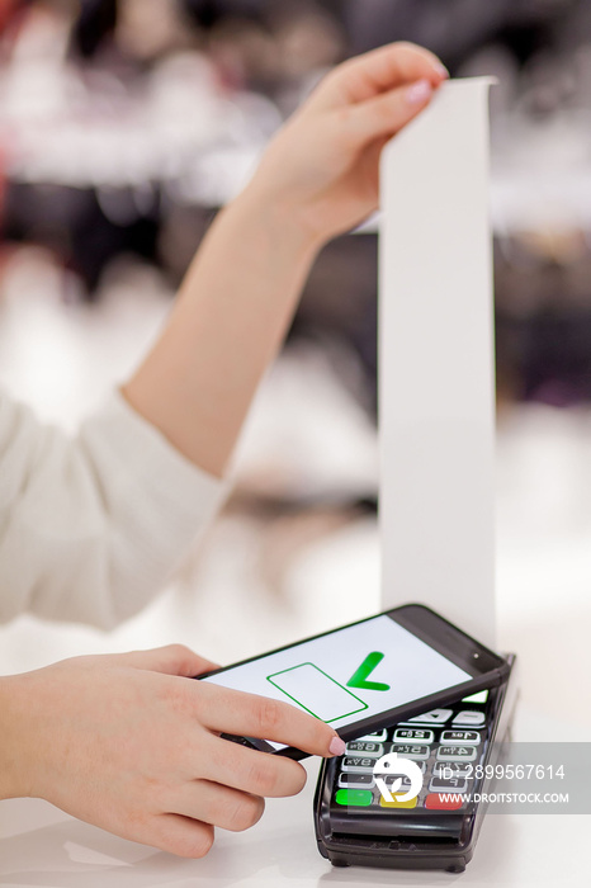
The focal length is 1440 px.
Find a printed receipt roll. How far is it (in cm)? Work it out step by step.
Pixel: (440, 363)
Opposite edges: (440, 89), (448, 618)
Size in pixels = √((448 − 440)² + (618 − 89)²) = 529 px
True size ≈ 26.7 cm
Distance from the camera = focal length × true size / size in pixels = 1440 × 26.7 / 529 = 72.7 cm
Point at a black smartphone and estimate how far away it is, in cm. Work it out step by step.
Pixel: (367, 672)
Opposite edges: (202, 680), (501, 657)
Size in pixels = √((501 − 202)² + (680 − 657)²) = 300 px
True size ≈ 13.5 cm
Distance from the camera = focal length × true size / size in pixels = 1440 × 13.5 / 300 = 64.8 cm
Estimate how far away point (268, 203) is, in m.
0.86
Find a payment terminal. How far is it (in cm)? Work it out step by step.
Pixel: (438, 799)
Opposite edges: (329, 858), (514, 700)
Size in pixels = √((514 − 329)² + (858 − 700)²) = 243 px
True size ≈ 10.0 cm
Distance from the camera = focal length × true size / size in pixels = 1440 × 10.0 / 243 = 59.3 cm
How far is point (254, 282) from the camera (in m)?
0.87
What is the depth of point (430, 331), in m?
0.73
